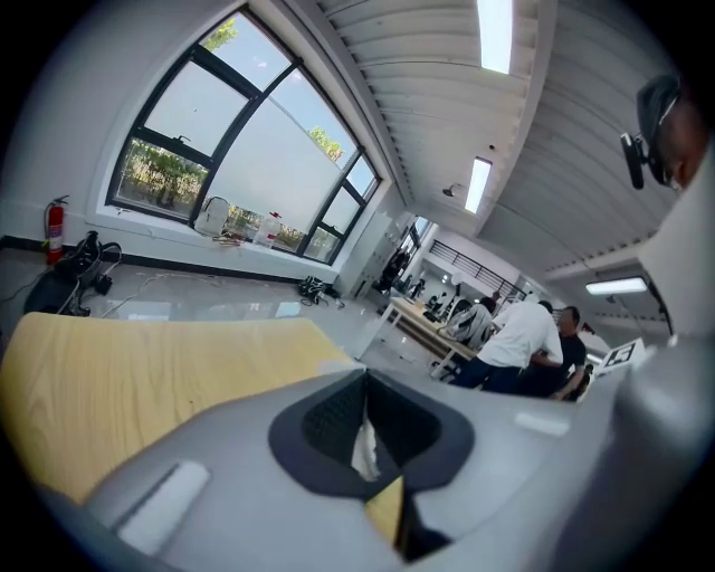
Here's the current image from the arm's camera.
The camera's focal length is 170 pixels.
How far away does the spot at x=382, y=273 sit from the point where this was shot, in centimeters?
441.5 centimeters
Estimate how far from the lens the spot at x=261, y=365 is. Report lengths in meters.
0.234 meters
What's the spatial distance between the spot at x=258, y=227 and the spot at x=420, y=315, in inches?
85.0 inches
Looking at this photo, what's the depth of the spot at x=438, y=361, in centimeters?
268.3 centimeters
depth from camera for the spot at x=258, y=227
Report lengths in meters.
1.898 meters
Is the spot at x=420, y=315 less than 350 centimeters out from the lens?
yes
